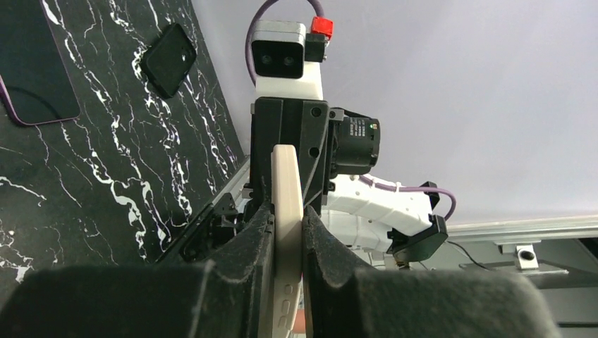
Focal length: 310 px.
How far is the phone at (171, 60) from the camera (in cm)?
56.6
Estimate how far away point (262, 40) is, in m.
0.225
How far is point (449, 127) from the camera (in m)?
0.686
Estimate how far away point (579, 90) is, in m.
0.601
